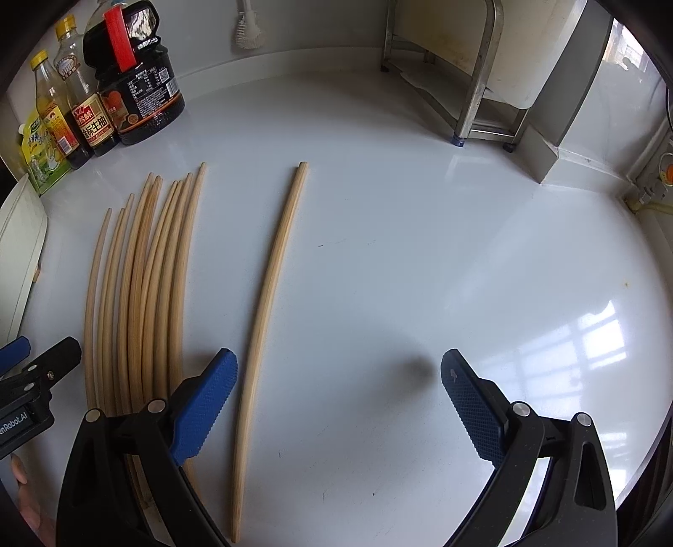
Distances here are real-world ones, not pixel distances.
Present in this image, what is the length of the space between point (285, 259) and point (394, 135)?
154mm

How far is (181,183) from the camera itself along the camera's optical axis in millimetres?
168

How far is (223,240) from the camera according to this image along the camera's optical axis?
0.484 ft

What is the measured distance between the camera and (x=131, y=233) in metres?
0.140

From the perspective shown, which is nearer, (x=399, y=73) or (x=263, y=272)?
(x=263, y=272)

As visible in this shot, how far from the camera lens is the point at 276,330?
125 mm

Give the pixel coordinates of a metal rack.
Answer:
(475, 88)

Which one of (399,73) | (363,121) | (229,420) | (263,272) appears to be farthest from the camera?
(399,73)

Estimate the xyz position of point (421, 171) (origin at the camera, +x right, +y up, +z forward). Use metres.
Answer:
(0.064, 0.089, 0.177)

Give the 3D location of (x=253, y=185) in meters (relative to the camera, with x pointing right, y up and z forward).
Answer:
(-0.061, 0.072, 0.168)

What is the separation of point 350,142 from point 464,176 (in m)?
0.098

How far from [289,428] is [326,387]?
2.6cm

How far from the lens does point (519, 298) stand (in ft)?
0.437

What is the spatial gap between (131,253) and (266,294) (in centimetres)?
10.9

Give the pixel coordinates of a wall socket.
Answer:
(661, 172)

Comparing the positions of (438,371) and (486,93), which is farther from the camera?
(486,93)

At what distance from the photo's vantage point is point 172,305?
0.124 meters

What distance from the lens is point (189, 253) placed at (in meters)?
0.143

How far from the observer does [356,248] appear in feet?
0.478
